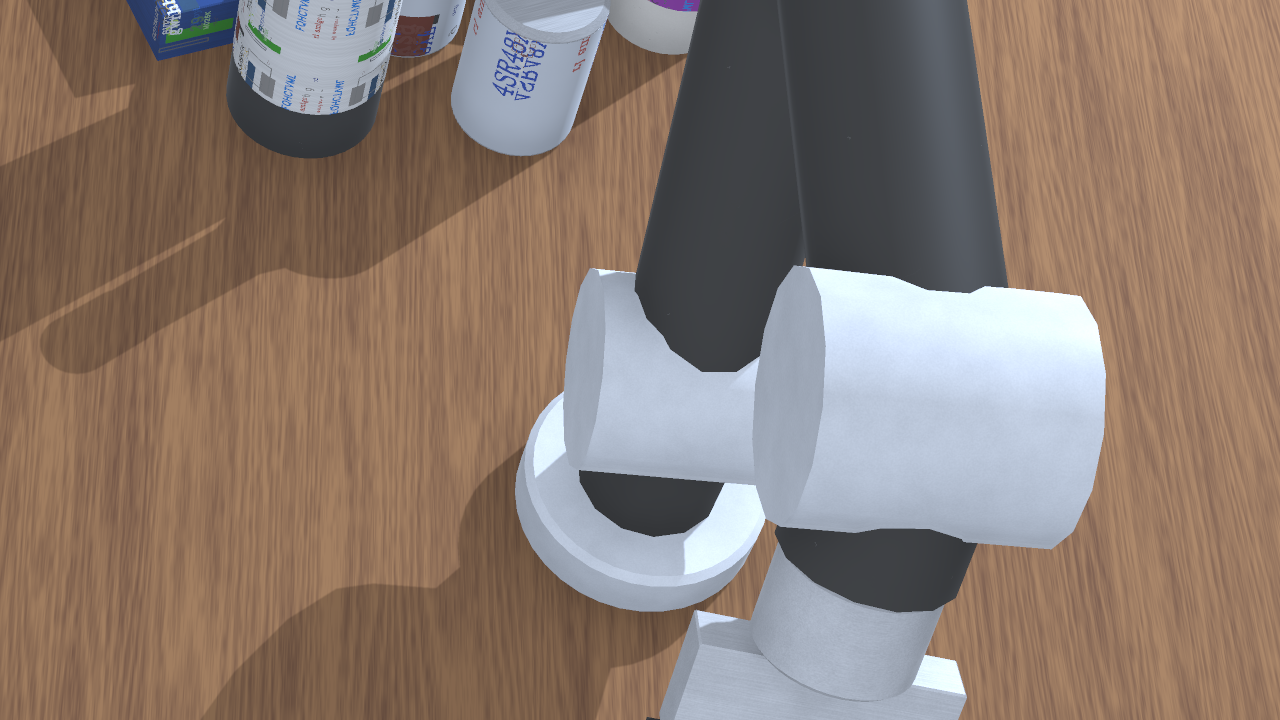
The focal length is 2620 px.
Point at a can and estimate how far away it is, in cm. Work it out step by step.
Position in the image: (525, 71)
Endpoints: (462, 52), (585, 84)
Span in the image = √((585 - 462)² + (84 - 52)²) = 127 px
Real span ≈ 7.2 cm
Distance from the camera = focal length · real span / span in the image = 2620 · 7.2 / 127 = 148.5 cm
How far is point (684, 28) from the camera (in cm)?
159.0
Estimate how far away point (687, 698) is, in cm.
106.6
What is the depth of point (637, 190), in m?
1.543
